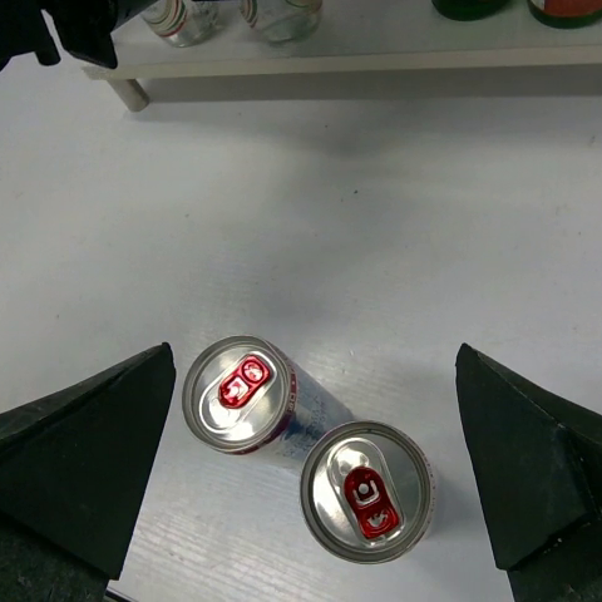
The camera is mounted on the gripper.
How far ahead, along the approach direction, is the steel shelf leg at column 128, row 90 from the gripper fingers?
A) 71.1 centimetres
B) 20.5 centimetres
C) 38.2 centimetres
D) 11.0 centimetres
C
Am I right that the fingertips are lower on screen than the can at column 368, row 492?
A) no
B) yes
A
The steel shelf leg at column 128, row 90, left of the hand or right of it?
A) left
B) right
A
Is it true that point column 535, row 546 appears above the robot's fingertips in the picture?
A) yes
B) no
B
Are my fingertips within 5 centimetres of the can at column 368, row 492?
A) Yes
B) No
B
